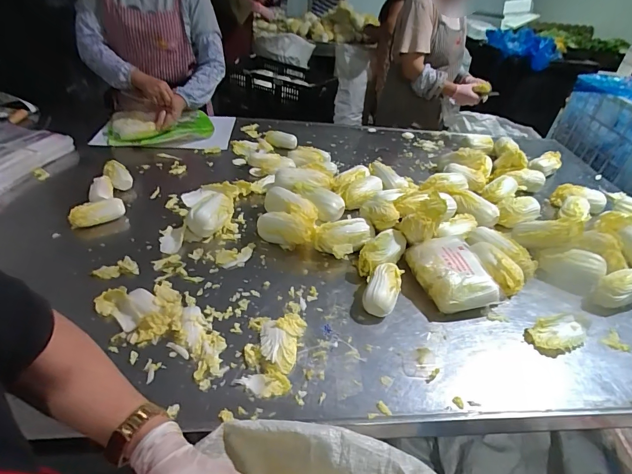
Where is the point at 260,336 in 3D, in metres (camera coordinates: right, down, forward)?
(-0.097, 0.177, 0.669)

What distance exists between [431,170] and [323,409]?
35.84 inches

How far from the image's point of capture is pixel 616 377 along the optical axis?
2.106 feet

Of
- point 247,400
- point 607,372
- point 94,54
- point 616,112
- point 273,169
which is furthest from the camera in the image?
point 616,112

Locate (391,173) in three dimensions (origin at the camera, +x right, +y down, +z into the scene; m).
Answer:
(0.221, -0.185, 1.067)

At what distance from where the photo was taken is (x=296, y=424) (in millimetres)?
452

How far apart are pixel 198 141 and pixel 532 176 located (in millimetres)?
1090

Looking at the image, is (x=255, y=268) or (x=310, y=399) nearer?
(x=310, y=399)

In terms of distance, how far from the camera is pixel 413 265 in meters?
0.80

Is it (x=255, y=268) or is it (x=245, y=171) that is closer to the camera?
(x=255, y=268)

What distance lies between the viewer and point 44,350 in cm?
36.4

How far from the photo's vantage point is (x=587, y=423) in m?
0.60

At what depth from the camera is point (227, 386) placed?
600 mm

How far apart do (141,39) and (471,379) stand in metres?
1.35

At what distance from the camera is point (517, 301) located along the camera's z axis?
78.4cm

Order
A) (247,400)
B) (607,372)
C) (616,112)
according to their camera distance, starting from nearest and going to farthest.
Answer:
(247,400)
(607,372)
(616,112)

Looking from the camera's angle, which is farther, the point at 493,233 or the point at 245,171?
the point at 245,171

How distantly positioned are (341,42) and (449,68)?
129.9cm

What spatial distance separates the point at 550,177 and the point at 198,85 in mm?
1287

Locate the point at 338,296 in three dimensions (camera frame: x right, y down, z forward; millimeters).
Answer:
(49, 123, 771)

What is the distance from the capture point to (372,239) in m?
0.84

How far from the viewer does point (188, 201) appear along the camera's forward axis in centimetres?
97.0

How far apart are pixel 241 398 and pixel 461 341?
1.361ft
